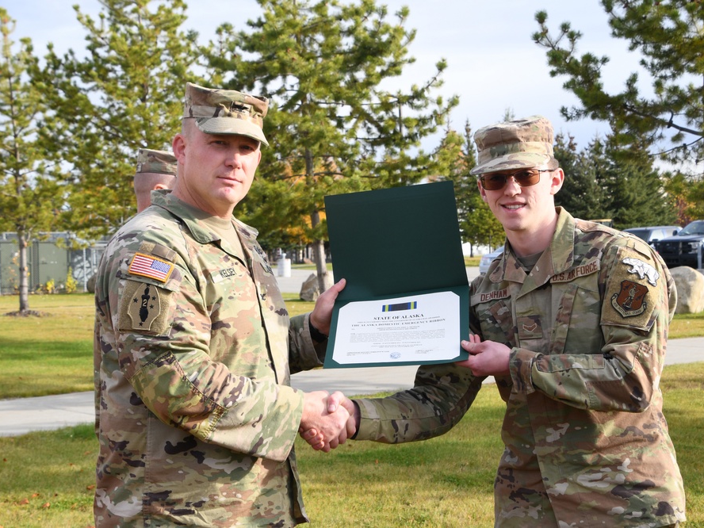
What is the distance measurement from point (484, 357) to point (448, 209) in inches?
25.2

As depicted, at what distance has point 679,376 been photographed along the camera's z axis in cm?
927

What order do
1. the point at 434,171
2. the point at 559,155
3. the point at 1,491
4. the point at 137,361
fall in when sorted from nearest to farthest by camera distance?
the point at 137,361
the point at 1,491
the point at 434,171
the point at 559,155

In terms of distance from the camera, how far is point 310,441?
9.72ft

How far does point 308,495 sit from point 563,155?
38691 mm

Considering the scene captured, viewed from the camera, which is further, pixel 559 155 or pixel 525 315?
pixel 559 155

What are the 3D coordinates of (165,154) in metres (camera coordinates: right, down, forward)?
(-1.56, -0.91, 6.23)

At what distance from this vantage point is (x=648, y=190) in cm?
4201

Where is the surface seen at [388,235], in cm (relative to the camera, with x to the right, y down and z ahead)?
(15, -12, 316)

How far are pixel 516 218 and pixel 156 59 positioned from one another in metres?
17.8

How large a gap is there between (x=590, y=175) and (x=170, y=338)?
132 ft

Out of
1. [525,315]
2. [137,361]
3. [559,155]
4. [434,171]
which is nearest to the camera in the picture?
[137,361]

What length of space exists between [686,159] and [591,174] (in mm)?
31596

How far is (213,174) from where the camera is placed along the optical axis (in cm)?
288

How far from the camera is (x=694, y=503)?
5.20 meters

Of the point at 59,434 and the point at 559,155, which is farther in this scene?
the point at 559,155

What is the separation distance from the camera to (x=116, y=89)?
720 inches

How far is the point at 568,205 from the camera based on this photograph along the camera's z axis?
133 feet

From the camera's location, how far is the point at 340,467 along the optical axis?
631cm

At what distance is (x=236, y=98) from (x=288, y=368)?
3.58ft

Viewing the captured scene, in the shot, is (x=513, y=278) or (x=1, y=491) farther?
(x=1, y=491)

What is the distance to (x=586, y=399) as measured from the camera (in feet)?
8.33

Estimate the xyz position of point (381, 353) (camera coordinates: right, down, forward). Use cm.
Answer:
(12, 35, 293)
